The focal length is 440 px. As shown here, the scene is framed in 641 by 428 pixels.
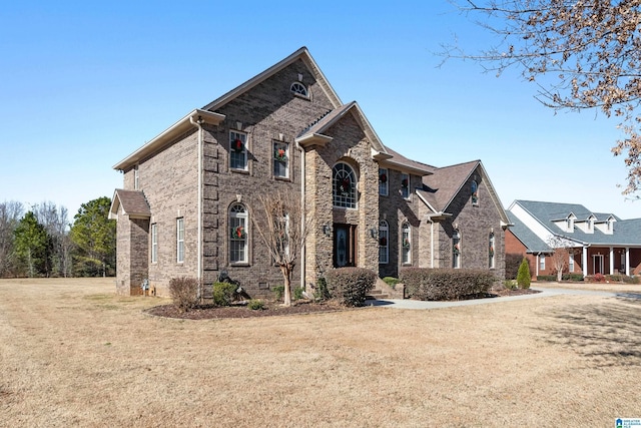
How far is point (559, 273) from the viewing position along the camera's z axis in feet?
116

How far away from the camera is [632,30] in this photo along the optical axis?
6.44 meters

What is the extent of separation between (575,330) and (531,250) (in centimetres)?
2909

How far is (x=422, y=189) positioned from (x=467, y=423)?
21.4m

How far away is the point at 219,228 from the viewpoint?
16469mm

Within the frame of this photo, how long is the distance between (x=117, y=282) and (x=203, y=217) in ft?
30.6

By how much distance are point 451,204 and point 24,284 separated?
2906cm

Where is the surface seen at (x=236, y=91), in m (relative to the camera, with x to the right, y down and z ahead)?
(-3.22, -4.70, 16.89)

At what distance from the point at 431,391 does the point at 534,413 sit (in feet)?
4.29

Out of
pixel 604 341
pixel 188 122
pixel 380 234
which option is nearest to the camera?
pixel 604 341

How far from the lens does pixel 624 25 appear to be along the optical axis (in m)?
6.32

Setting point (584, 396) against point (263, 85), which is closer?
point (584, 396)

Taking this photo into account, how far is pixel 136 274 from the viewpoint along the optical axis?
67.0ft

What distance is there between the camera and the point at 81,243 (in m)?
41.8

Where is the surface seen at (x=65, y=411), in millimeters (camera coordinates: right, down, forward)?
(-3028, 2344, 5219)

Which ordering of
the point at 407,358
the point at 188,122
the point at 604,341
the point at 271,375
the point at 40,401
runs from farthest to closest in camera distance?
the point at 188,122
the point at 604,341
the point at 407,358
the point at 271,375
the point at 40,401

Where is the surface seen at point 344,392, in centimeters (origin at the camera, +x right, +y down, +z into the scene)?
(32, 244, 601)

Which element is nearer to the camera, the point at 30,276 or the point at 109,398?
the point at 109,398

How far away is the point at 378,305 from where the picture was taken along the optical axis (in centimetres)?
1636

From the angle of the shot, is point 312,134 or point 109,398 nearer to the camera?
point 109,398

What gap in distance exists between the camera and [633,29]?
6.37 metres

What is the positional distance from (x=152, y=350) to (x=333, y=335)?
398 centimetres

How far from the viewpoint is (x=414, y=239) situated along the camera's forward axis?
969 inches
